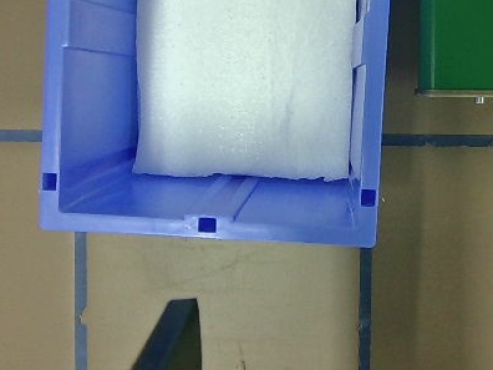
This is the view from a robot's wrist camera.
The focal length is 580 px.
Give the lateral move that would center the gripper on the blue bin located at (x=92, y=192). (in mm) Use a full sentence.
The lateral move that lines the hand up with the blue bin located at (x=92, y=192) is 169 millimetres left.

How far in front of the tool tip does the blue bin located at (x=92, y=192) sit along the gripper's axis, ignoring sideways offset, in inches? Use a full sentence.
Looking down the gripper's axis, the fingertips are behind the blue bin located at (x=92, y=192) by 8.6 inches.

